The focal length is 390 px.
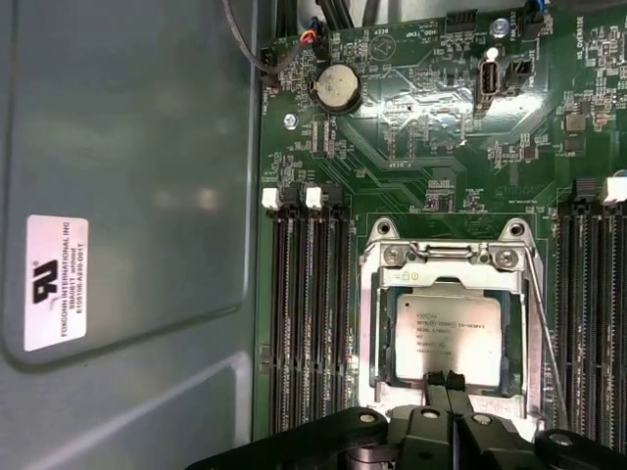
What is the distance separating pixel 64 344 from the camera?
0.093 m

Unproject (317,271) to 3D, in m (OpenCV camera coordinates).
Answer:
(0.003, 0.014, 0.183)

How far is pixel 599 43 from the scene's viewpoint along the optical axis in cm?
15.6

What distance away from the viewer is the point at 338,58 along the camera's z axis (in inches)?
7.27

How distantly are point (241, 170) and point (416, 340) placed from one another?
0.110 metres

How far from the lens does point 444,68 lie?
0.563 ft

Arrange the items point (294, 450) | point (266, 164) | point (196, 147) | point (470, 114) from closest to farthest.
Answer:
point (294, 450), point (196, 147), point (470, 114), point (266, 164)

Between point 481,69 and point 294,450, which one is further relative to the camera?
point 481,69

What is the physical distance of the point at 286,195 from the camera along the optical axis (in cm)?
17.3

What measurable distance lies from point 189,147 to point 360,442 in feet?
0.372

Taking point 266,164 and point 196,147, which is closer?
point 196,147

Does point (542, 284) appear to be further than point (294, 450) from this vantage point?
Yes

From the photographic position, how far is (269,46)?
0.630 feet

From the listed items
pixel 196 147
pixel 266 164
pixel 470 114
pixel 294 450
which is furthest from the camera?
pixel 266 164

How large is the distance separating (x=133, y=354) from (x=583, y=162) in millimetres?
181

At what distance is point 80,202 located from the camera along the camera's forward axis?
9.7 centimetres

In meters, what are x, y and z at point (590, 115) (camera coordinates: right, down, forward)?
(0.113, -0.052, 0.156)

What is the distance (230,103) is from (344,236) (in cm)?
7.8

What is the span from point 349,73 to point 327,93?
0.043ft

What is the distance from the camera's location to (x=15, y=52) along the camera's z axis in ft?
0.269

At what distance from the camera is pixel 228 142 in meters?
0.171

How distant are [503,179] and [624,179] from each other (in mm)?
41

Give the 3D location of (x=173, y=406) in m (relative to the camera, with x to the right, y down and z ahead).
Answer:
(-0.050, 0.060, 0.140)
